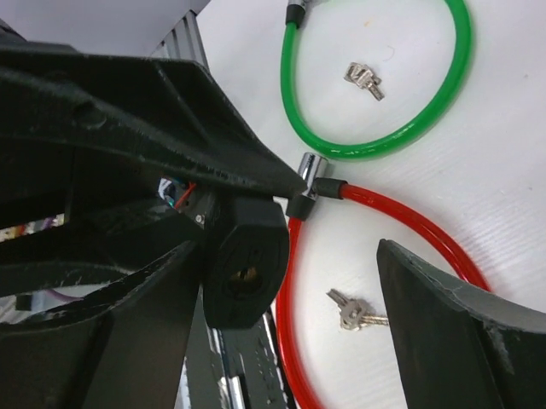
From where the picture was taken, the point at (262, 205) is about 5.4 inches away.
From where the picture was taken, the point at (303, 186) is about 5.9 inches away.
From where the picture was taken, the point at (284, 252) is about 5.4 inches away.
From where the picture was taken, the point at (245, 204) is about 5.3 inches away.
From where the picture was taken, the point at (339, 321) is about 11.4 inches away.
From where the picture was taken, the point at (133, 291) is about 3.7 inches away.
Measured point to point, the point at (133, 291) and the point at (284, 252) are 2.3 inches apart.
